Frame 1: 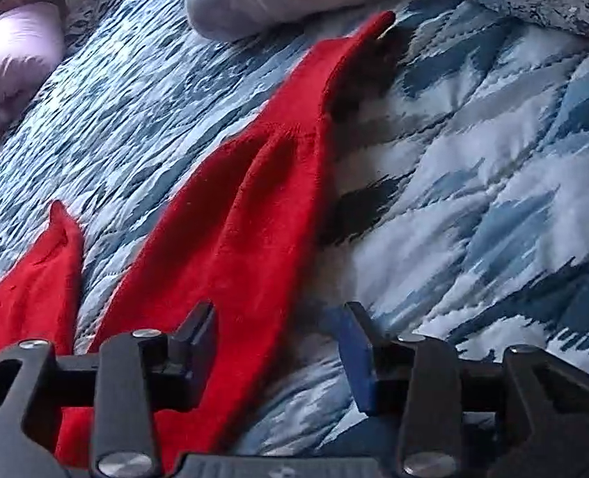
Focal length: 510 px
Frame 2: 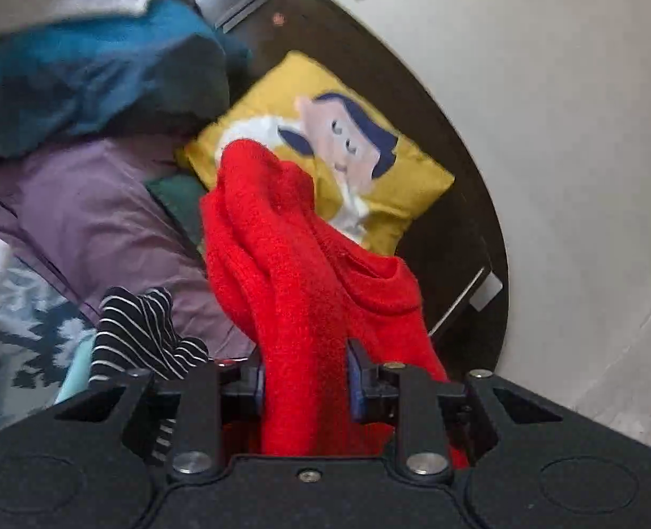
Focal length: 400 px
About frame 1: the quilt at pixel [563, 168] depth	5.5 inches.
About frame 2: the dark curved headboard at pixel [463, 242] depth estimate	28.8 inches.
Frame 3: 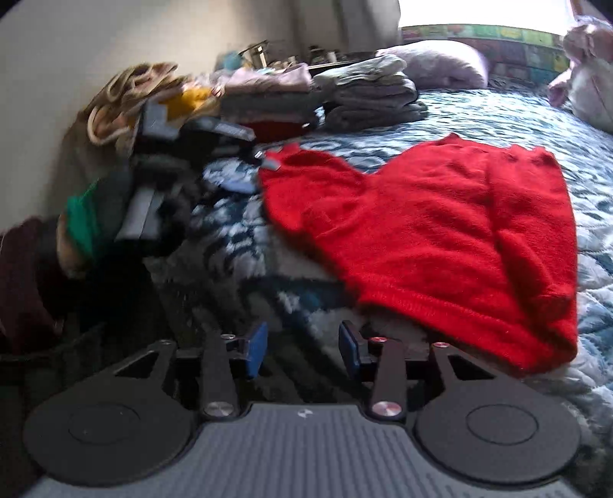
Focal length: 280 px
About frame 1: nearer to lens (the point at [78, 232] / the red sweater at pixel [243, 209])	The red sweater at pixel [243, 209].
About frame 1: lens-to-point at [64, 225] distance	15.4 inches.
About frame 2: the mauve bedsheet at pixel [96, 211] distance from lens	15.4 inches.
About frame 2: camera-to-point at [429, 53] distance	28.1 inches.
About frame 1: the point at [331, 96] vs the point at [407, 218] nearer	The point at [407, 218].
